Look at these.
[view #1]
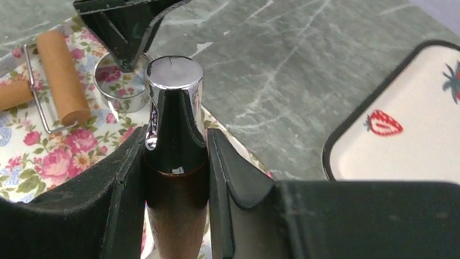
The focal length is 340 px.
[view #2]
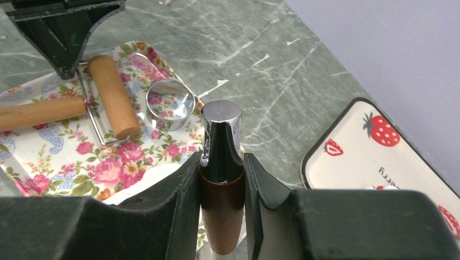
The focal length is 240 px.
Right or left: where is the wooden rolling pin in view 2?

left

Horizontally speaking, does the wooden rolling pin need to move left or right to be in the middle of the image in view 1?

right

